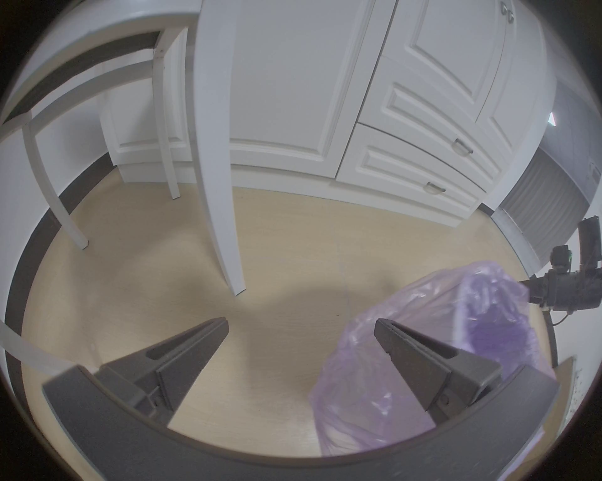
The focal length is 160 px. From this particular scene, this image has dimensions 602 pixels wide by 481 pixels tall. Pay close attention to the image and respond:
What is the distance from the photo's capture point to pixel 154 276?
263 mm

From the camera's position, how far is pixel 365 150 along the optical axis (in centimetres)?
40.6

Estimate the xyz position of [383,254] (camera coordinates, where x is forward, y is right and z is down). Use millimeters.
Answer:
(439, 241, 39)

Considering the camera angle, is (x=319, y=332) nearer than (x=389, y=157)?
Yes

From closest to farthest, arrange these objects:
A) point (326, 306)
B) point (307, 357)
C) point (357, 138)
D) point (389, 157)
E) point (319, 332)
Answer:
1. point (307, 357)
2. point (319, 332)
3. point (326, 306)
4. point (357, 138)
5. point (389, 157)

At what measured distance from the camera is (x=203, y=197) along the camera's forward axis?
13.0 cm

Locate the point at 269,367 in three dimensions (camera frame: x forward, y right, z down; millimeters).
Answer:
(220, -50, 205)

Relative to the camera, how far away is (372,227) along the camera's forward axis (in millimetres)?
508

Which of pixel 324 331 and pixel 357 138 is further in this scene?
pixel 357 138

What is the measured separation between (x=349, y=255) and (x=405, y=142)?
0.371 m

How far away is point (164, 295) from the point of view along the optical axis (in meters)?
0.248

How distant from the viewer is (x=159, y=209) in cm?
37.6

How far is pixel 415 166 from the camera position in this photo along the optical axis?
1.418ft

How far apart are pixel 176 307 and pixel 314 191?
491 mm

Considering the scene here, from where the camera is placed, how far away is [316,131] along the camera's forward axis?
37.0 cm

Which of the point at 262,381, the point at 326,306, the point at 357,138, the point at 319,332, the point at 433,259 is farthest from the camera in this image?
the point at 433,259

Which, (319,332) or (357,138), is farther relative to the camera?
(357,138)

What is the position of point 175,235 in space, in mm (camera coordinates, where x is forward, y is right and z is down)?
(339, -305, -15)

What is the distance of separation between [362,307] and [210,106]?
0.388 m

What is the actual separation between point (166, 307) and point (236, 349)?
0.153 m

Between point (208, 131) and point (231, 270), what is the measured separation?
184 mm

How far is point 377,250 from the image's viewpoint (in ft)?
1.455
